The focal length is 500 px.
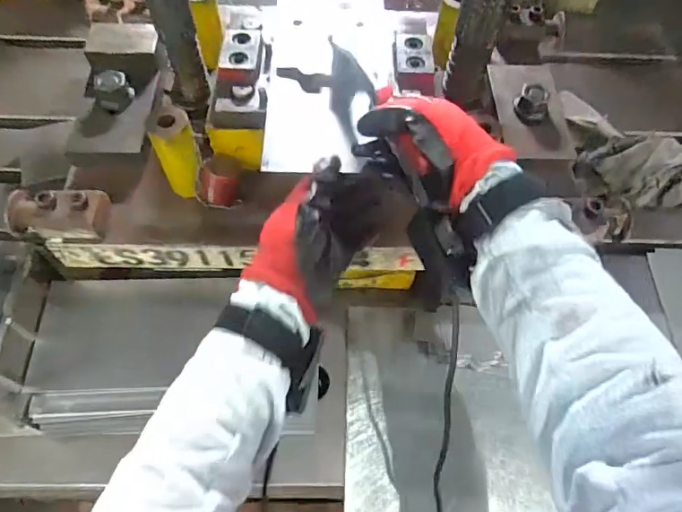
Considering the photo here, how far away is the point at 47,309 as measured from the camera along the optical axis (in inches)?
21.06

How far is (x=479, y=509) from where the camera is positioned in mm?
523

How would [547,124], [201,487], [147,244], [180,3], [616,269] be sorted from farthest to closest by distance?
[616,269]
[547,124]
[147,244]
[180,3]
[201,487]

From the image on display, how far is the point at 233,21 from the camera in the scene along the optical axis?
0.56 m

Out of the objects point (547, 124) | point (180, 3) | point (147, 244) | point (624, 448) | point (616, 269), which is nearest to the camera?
point (624, 448)

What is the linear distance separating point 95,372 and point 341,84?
0.39 m

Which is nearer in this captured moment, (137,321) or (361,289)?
(137,321)

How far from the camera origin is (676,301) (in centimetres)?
63.2

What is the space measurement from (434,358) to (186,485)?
0.36 metres

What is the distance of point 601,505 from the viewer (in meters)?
0.26

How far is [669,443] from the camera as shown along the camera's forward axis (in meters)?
0.25

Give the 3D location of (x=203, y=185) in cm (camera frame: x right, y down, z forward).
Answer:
(-14.2, -7.3, 52.2)

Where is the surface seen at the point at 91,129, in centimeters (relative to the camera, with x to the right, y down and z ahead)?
(-28.4, -14.4, 57.9)

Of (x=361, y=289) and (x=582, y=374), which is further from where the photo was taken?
(x=361, y=289)

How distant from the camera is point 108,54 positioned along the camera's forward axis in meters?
0.59

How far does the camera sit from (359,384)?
1.901ft

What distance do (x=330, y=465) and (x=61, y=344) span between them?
1.006 feet

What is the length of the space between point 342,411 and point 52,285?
34.8cm

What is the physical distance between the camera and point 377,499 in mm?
521

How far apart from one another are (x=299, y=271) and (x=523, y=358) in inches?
6.60

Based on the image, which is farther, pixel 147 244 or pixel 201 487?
pixel 147 244

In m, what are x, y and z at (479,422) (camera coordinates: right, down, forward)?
(0.155, 0.187, 0.556)

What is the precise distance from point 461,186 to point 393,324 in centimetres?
28.5
